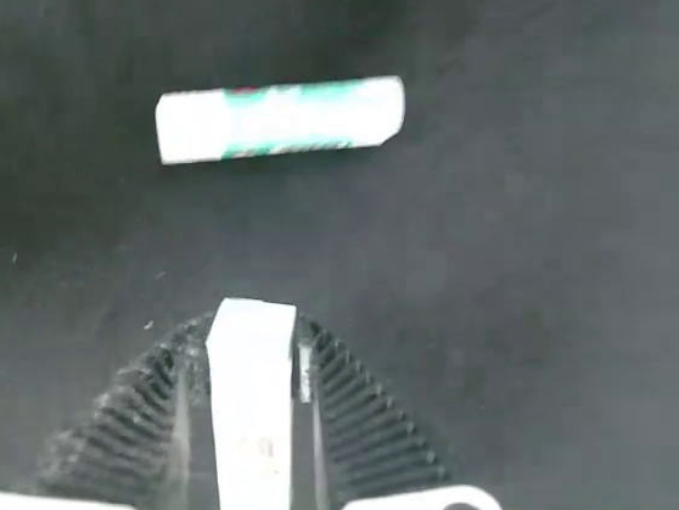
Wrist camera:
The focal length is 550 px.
Question: Tell me the actual length of the glue stick seen at column 280, row 121.
[A] 28 mm
[B] 95 mm
[C] 63 mm
[D] 42 mm
Answer: B

Question: The glue stick seen at column 280, row 121 — how wide is it in reality?
[A] 38 mm
[B] 58 mm
[C] 25 mm
Answer: C

Question: Give me the range from the camera to the glue stick seen at column 280, row 121.
[A] 370 mm
[B] 201 mm
[C] 681 mm
Answer: B

